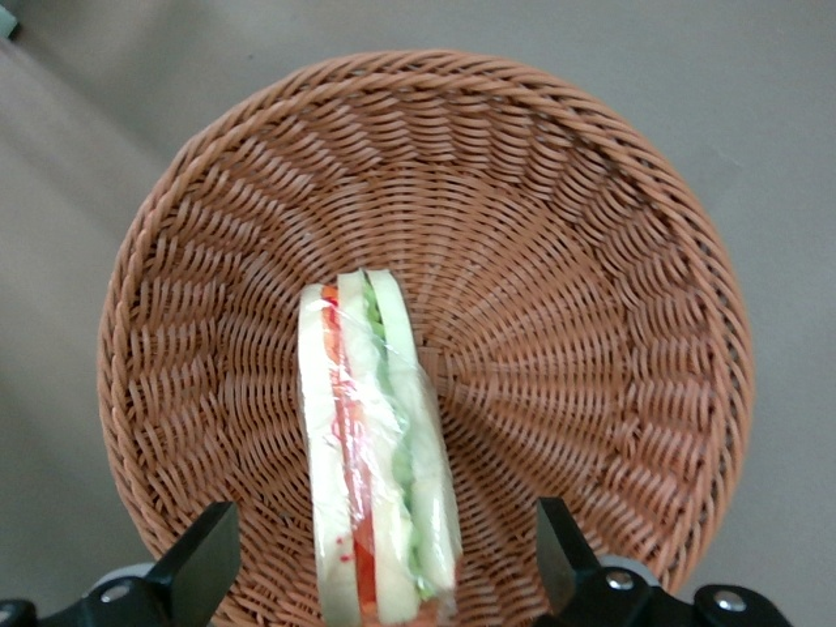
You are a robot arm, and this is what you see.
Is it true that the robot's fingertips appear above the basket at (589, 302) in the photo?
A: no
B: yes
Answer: A
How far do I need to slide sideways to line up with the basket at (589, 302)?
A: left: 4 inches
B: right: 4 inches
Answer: B
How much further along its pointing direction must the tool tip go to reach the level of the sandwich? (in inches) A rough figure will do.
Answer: 1 inch
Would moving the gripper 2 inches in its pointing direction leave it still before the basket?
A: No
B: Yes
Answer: B
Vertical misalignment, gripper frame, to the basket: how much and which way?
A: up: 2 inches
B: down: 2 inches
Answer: A
